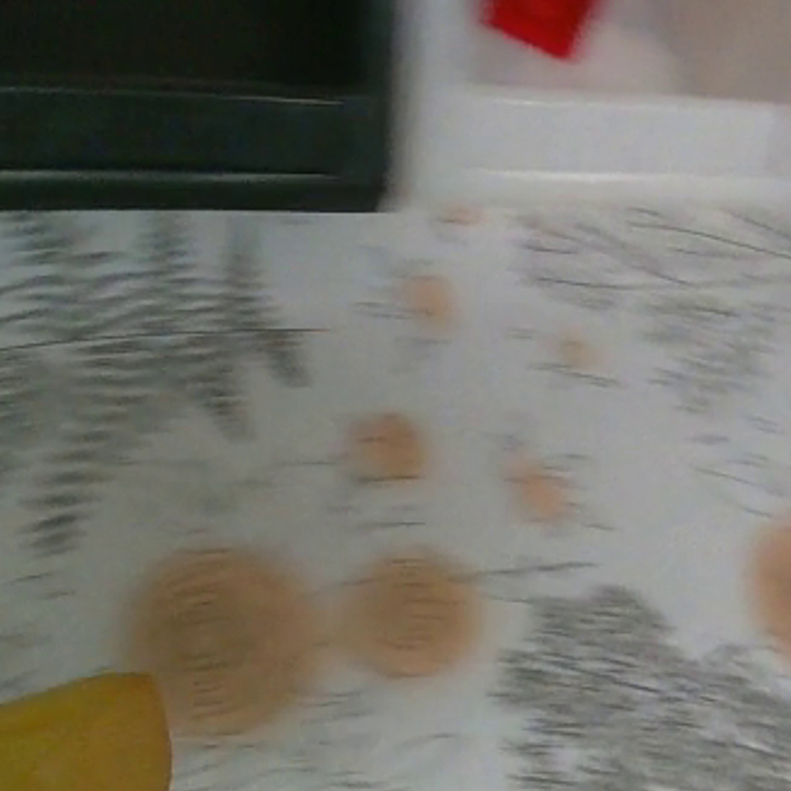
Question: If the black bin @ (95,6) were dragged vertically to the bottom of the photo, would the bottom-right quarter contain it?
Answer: no

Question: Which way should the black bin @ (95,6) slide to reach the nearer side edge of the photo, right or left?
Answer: left

